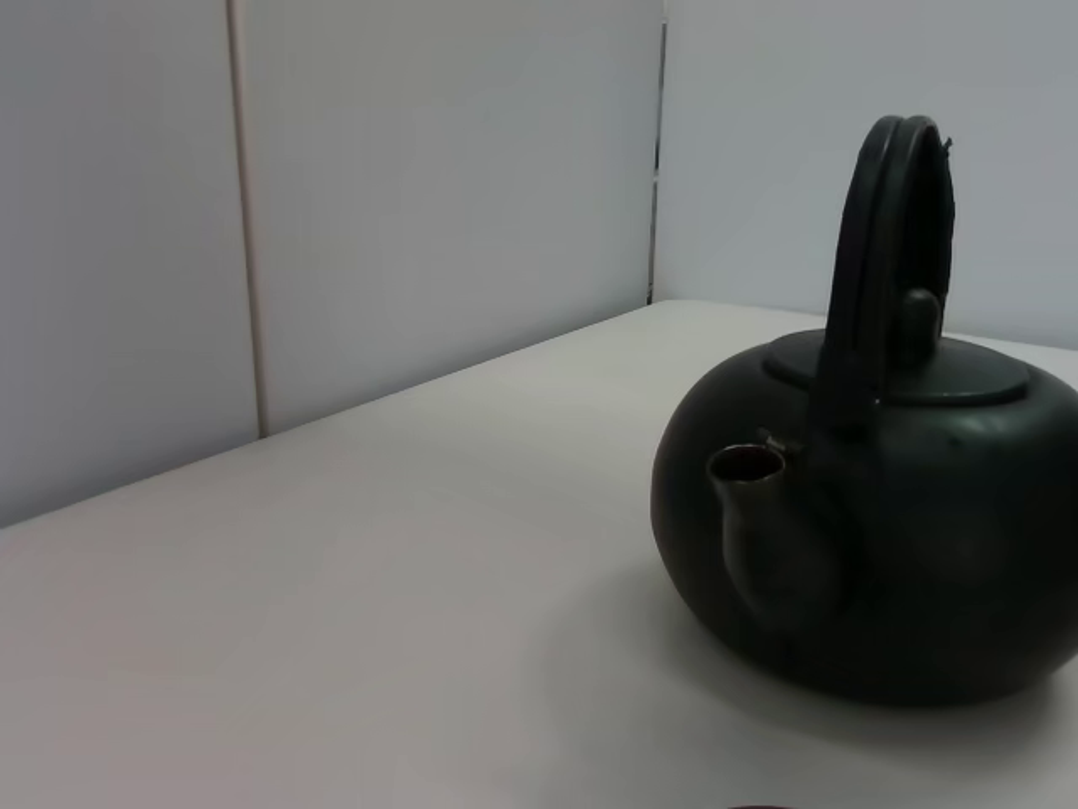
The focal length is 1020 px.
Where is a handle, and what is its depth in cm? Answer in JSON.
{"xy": [893, 260], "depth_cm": 25.5}
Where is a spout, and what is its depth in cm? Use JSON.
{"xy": [784, 565], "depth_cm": 23.8}
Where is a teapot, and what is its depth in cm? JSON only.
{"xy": [866, 479], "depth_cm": 25.1}
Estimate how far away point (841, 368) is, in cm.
25.6
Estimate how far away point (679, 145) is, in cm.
77.4
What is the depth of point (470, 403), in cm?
54.9
